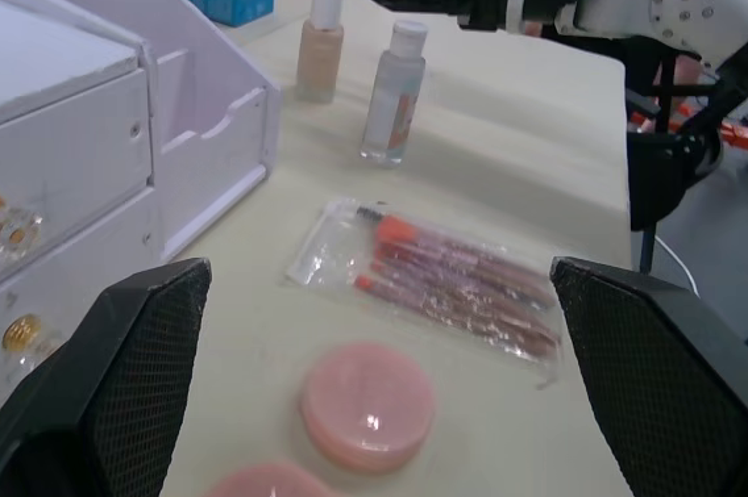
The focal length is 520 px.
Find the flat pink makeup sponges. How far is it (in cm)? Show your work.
Pixel: (366, 408)
Opposite edges: (305, 377), (425, 437)
Span in pixels = sqrt((425 - 305)**2 + (437 - 377)**2) = 134 px
Real span ~ 5.5 cm
Depth = focal length * real span / span in pixels = 520 * 5.5 / 134 = 21.3 cm
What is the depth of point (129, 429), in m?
0.065
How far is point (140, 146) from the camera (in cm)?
21.1
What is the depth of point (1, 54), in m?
0.179
